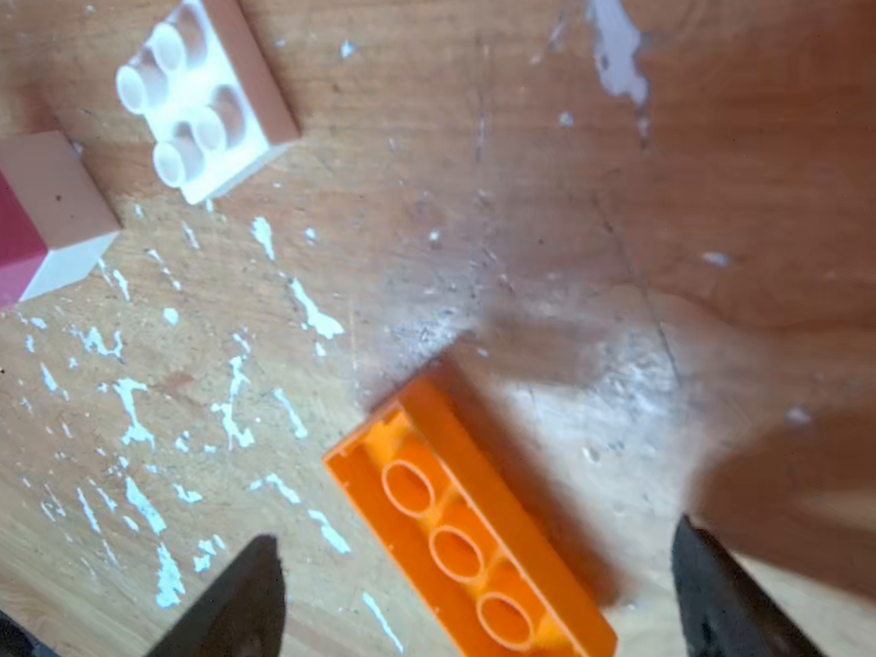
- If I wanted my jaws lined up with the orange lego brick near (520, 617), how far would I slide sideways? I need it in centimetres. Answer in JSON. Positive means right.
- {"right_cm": 0.8}
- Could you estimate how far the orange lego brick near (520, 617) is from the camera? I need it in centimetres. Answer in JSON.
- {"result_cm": 11.6}
